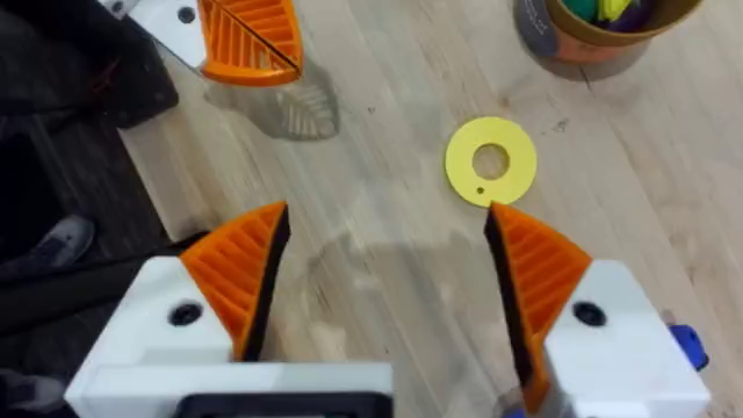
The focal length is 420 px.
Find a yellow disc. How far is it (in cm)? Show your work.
Location: (490, 160)
Edge pixels: (446, 161), (535, 161)
Size in the image = 535 - 446 = 89 px
Physical size: about 8.7 cm
Depth = focal length * physical size / size in the image = 420 * 8.7 / 89 = 41.1 cm
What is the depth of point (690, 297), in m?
0.424
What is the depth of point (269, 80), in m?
0.269
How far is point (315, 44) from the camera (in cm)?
43.6
